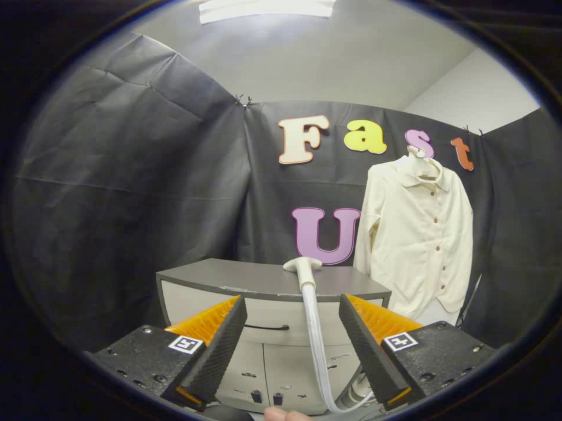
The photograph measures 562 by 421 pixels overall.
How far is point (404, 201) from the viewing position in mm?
485

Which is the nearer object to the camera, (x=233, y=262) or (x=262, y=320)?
(x=262, y=320)

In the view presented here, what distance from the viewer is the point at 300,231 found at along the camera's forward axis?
89.2cm

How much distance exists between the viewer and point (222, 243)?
2.355 feet

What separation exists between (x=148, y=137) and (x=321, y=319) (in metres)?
0.714

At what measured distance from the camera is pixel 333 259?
2.763ft

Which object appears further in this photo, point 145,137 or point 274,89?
point 274,89

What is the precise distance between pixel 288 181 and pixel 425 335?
892 mm

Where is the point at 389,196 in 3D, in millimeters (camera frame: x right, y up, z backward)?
(314, 50, -498)

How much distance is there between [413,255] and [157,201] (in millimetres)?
802

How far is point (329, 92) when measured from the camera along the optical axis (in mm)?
2080

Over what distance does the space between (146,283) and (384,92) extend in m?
3.163

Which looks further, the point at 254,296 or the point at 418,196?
the point at 418,196

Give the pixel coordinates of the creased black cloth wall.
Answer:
(122, 175)

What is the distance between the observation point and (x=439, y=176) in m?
0.474

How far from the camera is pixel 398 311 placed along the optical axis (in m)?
0.392

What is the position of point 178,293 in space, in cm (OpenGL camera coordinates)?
(-22.7, -20.0, -33.5)

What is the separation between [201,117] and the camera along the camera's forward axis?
0.659 m
